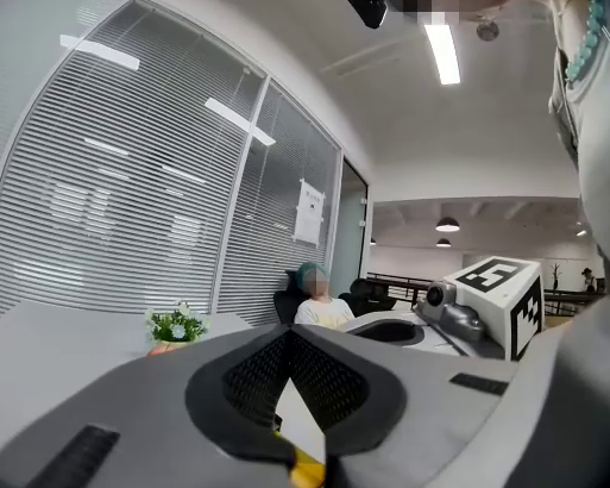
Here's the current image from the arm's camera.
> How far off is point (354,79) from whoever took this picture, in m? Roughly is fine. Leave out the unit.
1.95
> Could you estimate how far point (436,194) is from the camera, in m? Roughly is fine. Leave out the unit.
2.12
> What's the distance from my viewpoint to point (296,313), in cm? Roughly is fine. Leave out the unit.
109
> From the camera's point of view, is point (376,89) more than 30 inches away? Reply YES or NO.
YES.
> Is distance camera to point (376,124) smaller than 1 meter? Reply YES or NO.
NO.
